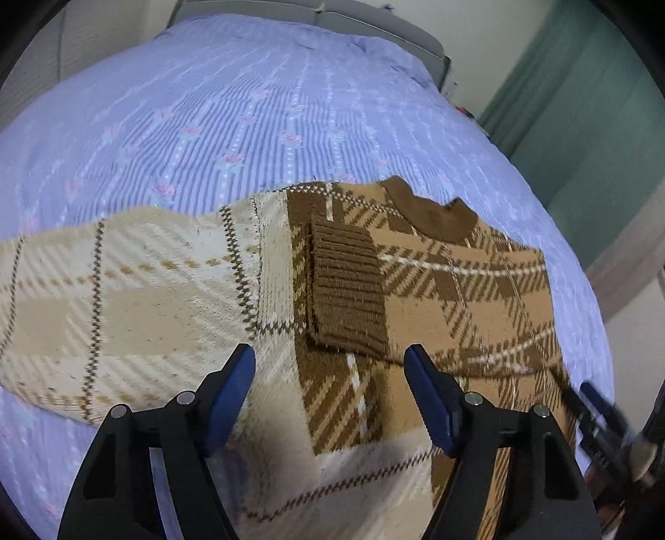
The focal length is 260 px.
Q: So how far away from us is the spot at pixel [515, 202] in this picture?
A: approx. 40.1 centimetres
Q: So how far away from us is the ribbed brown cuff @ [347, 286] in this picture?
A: approx. 15.6 centimetres
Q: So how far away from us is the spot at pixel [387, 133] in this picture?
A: approx. 31.5 centimetres
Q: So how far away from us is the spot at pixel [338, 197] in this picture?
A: approx. 18.9 centimetres
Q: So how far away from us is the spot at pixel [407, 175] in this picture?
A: approx. 26.7 centimetres
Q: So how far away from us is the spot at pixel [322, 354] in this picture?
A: approx. 13.2 centimetres
